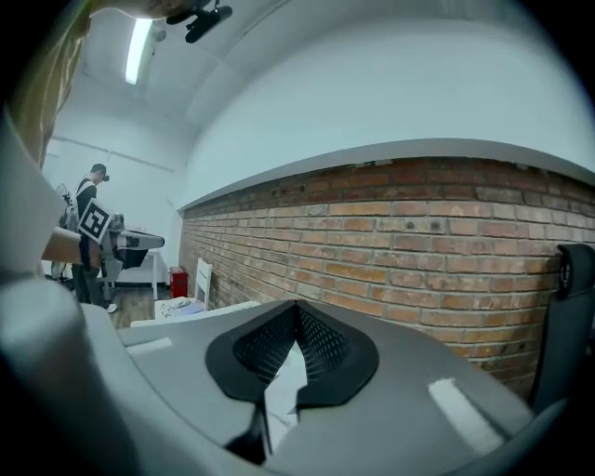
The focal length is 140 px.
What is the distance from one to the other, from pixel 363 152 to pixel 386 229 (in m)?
0.270

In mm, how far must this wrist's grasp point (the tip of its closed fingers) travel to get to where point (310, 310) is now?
20

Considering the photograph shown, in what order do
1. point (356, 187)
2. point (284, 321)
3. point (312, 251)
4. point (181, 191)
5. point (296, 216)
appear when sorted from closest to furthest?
point (284, 321) < point (356, 187) < point (312, 251) < point (296, 216) < point (181, 191)

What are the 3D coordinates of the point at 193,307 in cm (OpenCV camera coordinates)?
(-93.3, 66.7, 96.2)

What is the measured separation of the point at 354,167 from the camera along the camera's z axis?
0.521 m

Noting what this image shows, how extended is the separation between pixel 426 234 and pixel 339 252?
307 mm

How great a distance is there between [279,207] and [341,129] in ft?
1.526

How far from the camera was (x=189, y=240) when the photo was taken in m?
1.671

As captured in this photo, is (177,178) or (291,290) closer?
(291,290)

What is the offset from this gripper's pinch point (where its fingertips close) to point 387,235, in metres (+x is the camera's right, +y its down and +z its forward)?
(0.303, -0.039, 0.322)

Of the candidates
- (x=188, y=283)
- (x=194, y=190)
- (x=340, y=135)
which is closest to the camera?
(x=340, y=135)

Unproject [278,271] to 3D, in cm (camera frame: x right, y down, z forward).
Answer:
(-10.7, 20.1, 67.1)

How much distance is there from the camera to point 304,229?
2.037 feet

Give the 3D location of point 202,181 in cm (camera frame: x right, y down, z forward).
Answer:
(-97.9, -49.8, 118.7)

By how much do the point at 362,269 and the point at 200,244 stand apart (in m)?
1.602

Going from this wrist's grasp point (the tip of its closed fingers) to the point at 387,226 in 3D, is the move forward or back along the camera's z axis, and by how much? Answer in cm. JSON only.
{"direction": "forward", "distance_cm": 32.6}

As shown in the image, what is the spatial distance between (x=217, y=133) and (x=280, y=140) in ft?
4.169

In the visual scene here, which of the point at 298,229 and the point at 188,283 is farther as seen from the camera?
the point at 188,283

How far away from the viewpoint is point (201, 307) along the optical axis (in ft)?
3.312

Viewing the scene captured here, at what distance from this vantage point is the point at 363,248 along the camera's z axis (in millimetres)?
471

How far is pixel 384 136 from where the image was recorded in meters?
0.331

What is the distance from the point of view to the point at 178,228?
2.024 m

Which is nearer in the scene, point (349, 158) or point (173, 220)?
point (349, 158)

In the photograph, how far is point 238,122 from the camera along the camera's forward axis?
36.94 inches

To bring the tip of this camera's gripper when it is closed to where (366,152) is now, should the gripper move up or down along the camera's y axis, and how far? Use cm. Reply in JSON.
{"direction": "up", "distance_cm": 31.4}

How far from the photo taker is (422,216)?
36.8 cm

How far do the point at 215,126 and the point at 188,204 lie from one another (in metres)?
1.055
